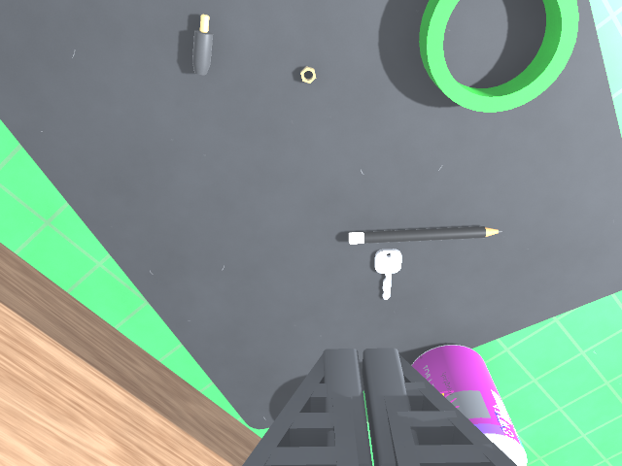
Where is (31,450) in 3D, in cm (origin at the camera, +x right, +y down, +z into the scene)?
(-31.3, 24.5, 60.3)

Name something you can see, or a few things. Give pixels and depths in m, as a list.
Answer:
- key [388,267]: 0.450 m
- nut [308,80]: 0.375 m
- pen [421,235]: 0.430 m
- plug [202,47]: 0.355 m
- can [471,394]: 0.436 m

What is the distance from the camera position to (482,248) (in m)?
0.448

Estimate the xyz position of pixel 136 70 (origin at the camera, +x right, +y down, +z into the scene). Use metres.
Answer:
(-0.121, -0.113, 0.372)

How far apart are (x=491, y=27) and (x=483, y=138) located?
0.078 m

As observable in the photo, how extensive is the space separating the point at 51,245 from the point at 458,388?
352 mm

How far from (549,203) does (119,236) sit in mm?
346

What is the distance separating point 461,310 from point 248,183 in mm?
220

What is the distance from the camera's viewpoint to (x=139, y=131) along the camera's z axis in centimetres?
39.3

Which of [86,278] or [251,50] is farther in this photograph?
[86,278]

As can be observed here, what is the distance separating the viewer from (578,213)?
43.5 cm

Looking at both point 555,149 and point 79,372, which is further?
point 79,372

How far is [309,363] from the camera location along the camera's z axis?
0.502m

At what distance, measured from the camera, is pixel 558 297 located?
18.67 inches

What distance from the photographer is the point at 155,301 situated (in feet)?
1.523

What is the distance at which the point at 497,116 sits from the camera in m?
0.395

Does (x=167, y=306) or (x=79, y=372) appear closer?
(x=167, y=306)

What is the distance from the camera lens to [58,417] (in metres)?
0.656
